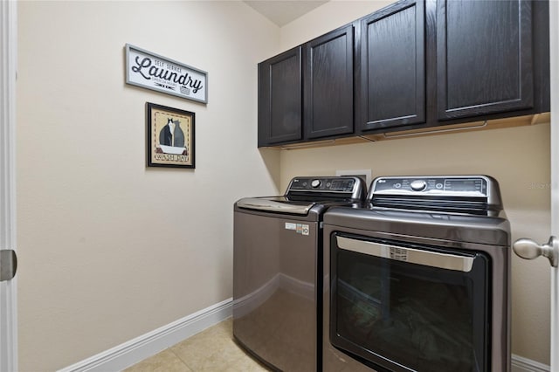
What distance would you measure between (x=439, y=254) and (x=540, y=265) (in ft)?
2.99

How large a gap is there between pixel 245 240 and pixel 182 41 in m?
1.42

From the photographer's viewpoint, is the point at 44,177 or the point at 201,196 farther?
the point at 201,196

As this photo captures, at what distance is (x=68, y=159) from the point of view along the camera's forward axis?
4.22ft

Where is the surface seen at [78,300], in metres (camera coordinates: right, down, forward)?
(-1.06, 0.60, 1.33)

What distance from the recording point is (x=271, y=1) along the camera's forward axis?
84.4 inches

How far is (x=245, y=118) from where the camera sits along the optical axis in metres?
2.18

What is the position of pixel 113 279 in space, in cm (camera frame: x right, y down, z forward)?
(-95, 53, 145)

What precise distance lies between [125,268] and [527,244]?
1775 mm

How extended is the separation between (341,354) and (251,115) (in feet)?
6.01

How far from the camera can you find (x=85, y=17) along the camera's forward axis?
1.32 m

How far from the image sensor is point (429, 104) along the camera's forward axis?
1386mm

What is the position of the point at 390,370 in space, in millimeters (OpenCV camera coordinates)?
(461, 764, 1047)

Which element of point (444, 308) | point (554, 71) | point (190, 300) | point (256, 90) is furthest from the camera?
point (256, 90)

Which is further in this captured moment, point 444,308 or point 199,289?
point 199,289

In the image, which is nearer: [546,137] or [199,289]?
[546,137]

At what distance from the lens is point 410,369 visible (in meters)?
1.00

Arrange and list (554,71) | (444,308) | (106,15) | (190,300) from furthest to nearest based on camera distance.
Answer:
(190,300)
(106,15)
(444,308)
(554,71)

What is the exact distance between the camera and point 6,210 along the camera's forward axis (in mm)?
544

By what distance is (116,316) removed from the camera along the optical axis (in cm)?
146

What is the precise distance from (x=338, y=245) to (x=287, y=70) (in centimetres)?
149

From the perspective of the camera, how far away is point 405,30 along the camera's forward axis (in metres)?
1.44

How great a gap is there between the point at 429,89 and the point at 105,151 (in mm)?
1819
